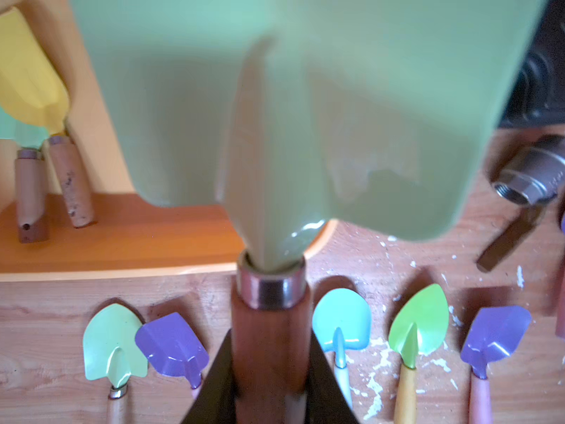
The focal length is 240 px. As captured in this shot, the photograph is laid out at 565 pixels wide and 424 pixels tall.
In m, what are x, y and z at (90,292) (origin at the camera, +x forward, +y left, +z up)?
(0.276, 0.232, -0.091)

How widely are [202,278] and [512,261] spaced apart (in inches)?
14.93

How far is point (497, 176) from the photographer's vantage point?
0.29m

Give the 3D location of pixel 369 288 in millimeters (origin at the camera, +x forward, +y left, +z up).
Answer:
(302, -105, -87)

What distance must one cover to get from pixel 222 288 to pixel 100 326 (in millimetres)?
156

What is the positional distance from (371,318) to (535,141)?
0.27 meters

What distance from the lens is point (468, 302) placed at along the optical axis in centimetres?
31.7

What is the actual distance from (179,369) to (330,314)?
192 mm

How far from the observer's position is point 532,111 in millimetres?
214

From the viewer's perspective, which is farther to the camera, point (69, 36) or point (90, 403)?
point (90, 403)

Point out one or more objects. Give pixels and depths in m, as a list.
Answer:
- storage box (90, 253): 0.217 m
- yellow shovel (17, 74): 0.199 m

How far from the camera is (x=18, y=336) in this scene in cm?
27.9

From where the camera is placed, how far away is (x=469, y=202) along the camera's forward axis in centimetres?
29.0

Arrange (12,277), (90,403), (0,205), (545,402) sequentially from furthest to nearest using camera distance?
(545,402) → (90,403) → (0,205) → (12,277)

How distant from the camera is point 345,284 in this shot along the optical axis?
0.978ft

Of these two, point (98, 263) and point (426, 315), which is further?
point (426, 315)

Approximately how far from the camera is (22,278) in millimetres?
192

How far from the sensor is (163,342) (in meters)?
0.28
